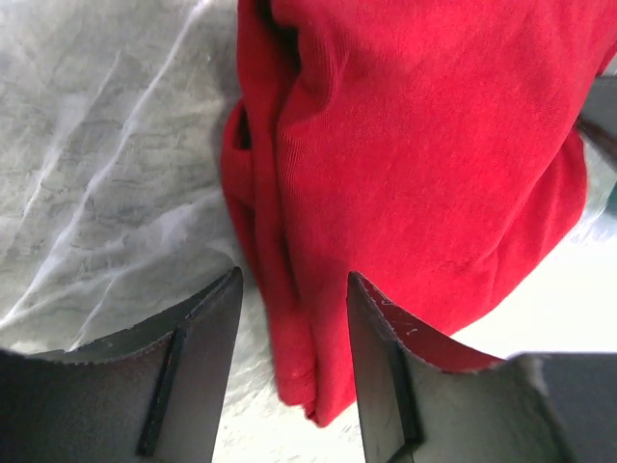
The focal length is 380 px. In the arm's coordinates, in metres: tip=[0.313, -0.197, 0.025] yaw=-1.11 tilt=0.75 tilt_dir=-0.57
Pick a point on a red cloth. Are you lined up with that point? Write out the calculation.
Red cloth: at (403, 149)
Where the gripper would land if lowered vertically: (289, 276)
Offset right in the picture ≈ 0.051 m
Offset up in the picture ≈ 0.044 m
Picture right, in the arm's axes = (cos(yaw), sin(yaw)) = (cos(-1.11), sin(-1.11)) = (0.445, -0.896)
Picture up, in the arm's axes = (-sin(yaw), cos(yaw)) = (0.896, 0.445)
Move = offset right × picture right + offset up × picture up = 0.051 × (0.445, -0.896) + 0.044 × (0.896, 0.445) = (0.062, -0.026) m
Target = tip + move = (0.313, -0.197) + (0.062, -0.026) = (0.375, -0.223) m
Length of the move = √(0.062² + (-0.026)²) = 0.067 m
Lined up (within 0.02 m)? 0.067 ≥ 0.02, so no
